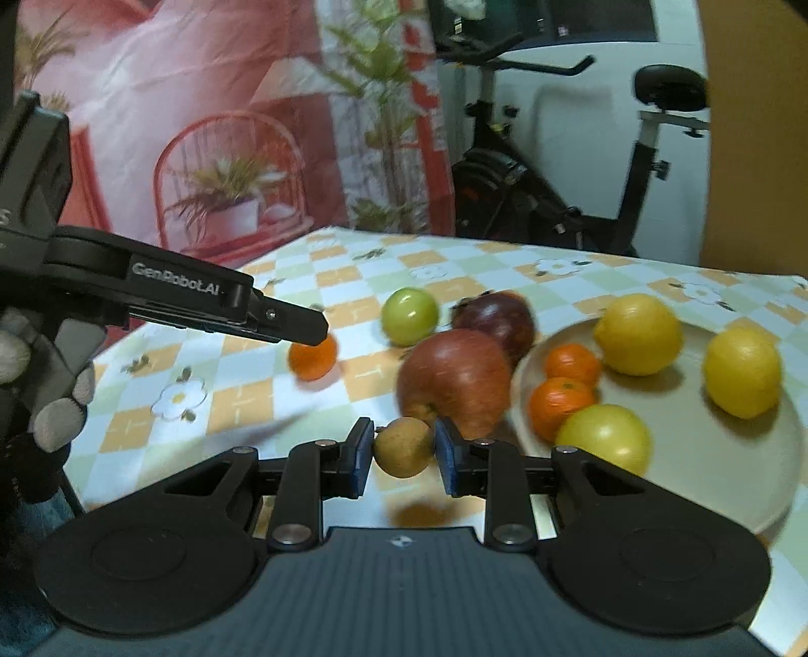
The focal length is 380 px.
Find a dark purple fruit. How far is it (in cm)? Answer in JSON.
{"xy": [498, 316], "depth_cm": 23.0}
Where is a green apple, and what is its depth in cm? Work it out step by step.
Position in the image: (409, 316)
Endpoints: (382, 332), (435, 299)
Size in pixels = √((435 − 382)² + (332 − 299)²) = 62 px
Actual size ≈ 4.8 cm
Depth = focal length × actual size / size in pixels = 380 × 4.8 / 62 = 29.4 cm
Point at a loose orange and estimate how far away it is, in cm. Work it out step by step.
Position in the image: (313, 359)
Endpoints: (289, 367), (338, 352)
Size in pixels = √((338 − 289)² + (367 − 352)²) = 51 px
Actual size ≈ 3.8 cm
Depth = focal length × actual size / size in pixels = 380 × 3.8 / 51 = 28.3 cm
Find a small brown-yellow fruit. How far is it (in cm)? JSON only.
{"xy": [403, 448], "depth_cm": 12.4}
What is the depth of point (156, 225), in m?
0.764
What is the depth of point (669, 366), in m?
0.225
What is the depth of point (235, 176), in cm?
84.1
